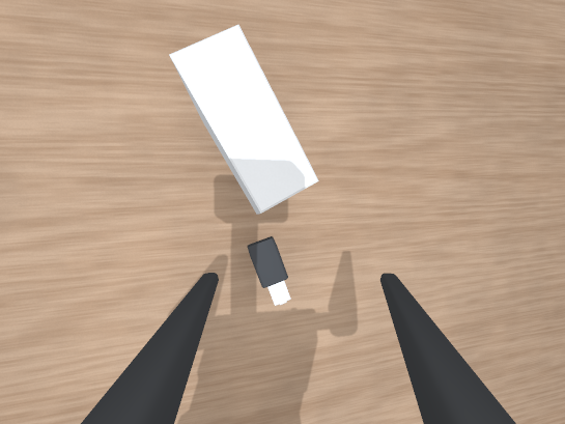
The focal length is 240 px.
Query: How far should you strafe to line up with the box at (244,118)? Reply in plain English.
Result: 0.8 inches to the left or so.
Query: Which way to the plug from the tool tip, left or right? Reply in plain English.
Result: left
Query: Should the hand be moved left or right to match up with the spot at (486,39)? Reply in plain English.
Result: Hmm, right.
